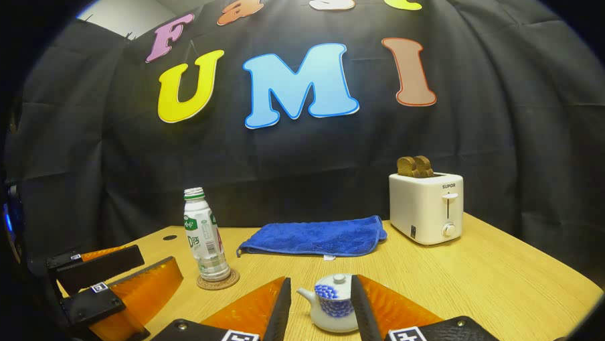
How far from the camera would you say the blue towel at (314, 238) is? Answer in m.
About 0.49 metres from the camera.
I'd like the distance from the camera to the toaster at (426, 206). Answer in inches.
The depth is 15 inches.
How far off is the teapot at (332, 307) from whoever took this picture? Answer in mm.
Depth: 186 millimetres.
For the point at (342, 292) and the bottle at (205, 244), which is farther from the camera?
I think the bottle at (205, 244).
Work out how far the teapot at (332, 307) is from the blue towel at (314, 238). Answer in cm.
Straight line: 30 centimetres.
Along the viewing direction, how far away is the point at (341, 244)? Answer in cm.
I'd estimate 44 centimetres.
